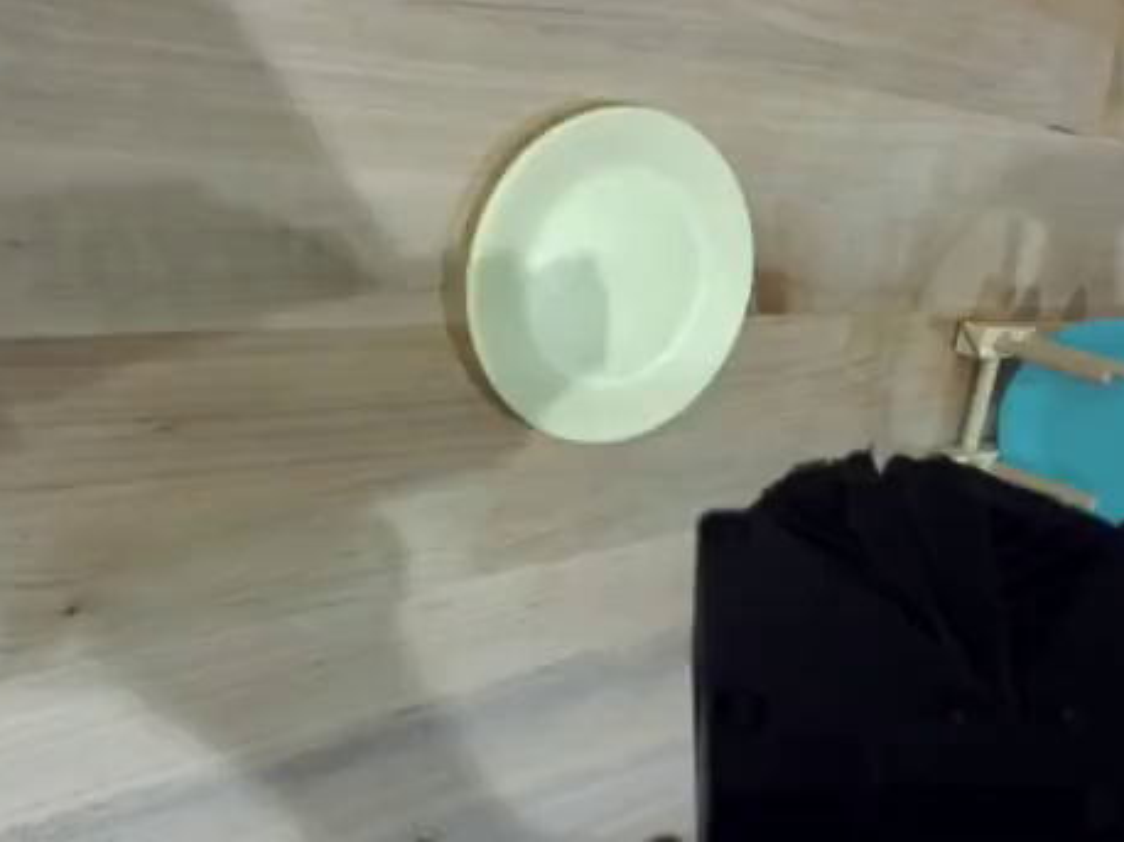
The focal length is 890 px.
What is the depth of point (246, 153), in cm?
23.2
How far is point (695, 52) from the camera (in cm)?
30.6
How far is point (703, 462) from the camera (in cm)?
36.5
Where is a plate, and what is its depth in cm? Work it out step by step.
Pixel: (609, 271)
Opposite edges: (528, 427), (674, 116)
Size in pixels = √((674 − 528)² + (427 − 116)²) = 344 px
Real size ≈ 11.6 cm
Distance = focal length × real size ÷ size in pixels = 890 × 11.6 ÷ 344 = 30.0 cm
